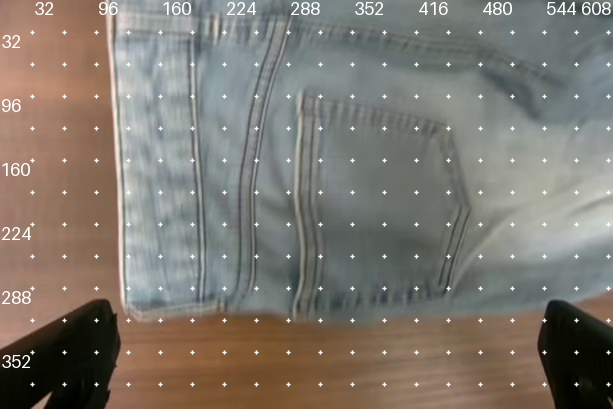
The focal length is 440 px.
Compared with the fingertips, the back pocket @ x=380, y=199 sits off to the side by 32 millimeters to the right.
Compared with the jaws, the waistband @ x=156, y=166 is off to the left.
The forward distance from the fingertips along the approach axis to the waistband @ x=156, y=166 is 147 millimeters.
